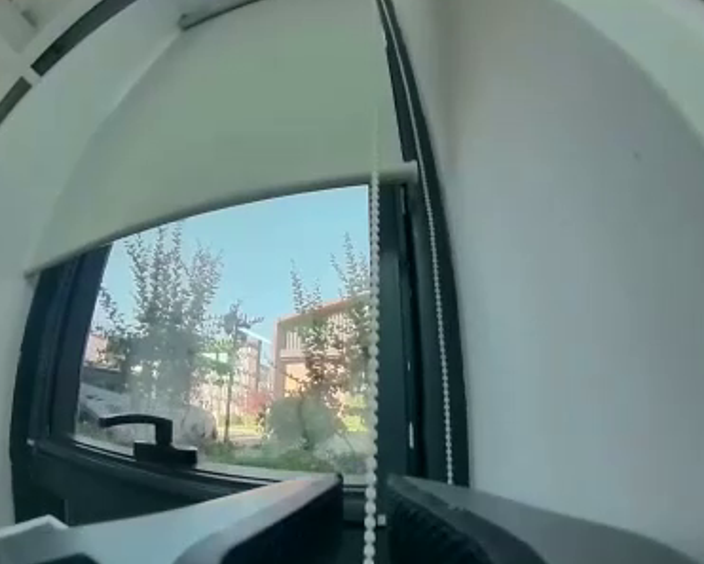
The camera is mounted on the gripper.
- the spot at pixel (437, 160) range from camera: 0.325 m
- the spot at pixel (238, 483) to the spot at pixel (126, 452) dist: 0.214 m
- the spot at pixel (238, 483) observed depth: 0.263 m
